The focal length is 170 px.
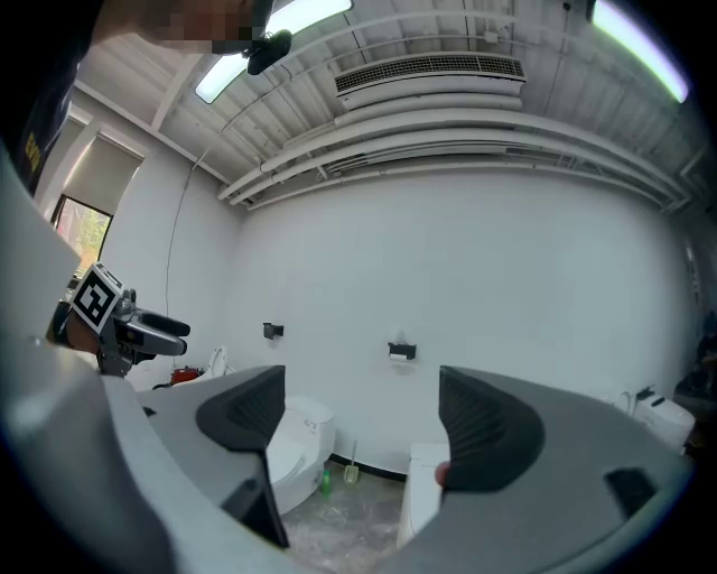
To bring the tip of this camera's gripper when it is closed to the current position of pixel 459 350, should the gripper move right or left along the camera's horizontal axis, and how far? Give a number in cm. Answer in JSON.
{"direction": "right", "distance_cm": 61.6}

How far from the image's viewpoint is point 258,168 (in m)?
1.288

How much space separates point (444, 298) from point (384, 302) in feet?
1.262

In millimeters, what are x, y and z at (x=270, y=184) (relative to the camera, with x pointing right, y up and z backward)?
(-912, 1016, -1493)

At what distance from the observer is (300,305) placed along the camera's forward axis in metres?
1.369

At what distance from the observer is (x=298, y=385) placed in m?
1.216

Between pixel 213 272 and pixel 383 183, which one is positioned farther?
pixel 213 272

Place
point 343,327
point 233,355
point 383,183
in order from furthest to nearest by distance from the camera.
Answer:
1. point 233,355
2. point 383,183
3. point 343,327

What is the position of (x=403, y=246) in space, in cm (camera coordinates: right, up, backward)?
(32.2, 25.6, -115.8)

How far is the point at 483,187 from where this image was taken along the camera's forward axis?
101.9cm

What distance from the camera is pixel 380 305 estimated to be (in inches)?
44.40

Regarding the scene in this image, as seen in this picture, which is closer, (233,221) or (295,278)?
(295,278)

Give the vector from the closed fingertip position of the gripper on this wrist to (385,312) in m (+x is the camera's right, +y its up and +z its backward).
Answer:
(0.190, -0.147, -0.996)

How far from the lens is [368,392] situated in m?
1.019

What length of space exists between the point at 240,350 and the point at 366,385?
1447 mm

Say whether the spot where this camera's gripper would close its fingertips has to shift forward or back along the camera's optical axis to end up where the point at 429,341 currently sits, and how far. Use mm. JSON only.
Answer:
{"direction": "forward", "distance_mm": 855}

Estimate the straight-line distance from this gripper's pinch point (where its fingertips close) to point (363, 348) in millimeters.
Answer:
1073

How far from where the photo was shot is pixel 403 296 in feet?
3.553

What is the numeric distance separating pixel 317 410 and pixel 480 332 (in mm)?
1105

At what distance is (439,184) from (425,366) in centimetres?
133.4

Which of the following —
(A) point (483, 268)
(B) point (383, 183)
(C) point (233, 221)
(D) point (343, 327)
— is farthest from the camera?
(C) point (233, 221)

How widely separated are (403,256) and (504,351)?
89.3 cm

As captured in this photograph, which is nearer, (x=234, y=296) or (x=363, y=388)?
(x=363, y=388)

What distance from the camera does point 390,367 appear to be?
1011mm

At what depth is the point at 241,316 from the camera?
1.644m

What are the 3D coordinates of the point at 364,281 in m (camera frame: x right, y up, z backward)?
(0.045, 0.002, -1.206)

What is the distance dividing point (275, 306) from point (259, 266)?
548 millimetres
